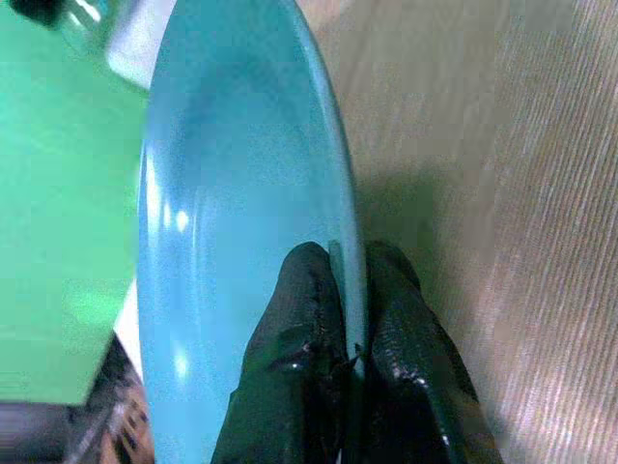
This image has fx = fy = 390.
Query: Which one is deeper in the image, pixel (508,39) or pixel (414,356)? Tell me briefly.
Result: I'd go with pixel (508,39).
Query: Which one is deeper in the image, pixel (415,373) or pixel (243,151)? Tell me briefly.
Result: I'd go with pixel (243,151).
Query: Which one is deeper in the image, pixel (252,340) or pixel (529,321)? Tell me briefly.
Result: I'd go with pixel (529,321).
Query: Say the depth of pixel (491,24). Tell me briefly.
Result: Approximately 13.9 cm.
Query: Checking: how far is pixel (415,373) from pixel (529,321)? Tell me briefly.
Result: Approximately 6.4 cm.
